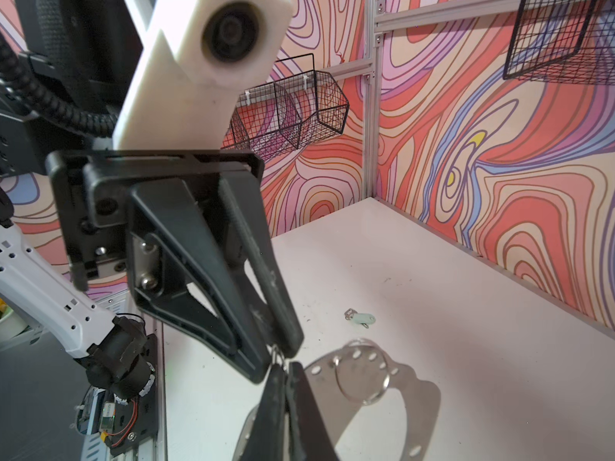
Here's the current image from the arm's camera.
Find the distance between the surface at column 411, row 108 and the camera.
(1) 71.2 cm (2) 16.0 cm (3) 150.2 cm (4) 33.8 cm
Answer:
(1)
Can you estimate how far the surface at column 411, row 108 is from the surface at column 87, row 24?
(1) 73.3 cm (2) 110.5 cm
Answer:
(1)
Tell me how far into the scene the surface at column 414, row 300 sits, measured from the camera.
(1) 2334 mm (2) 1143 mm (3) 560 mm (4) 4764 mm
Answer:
(3)
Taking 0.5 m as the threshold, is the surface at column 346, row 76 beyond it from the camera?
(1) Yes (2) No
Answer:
(1)
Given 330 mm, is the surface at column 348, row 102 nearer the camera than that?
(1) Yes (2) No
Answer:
(2)
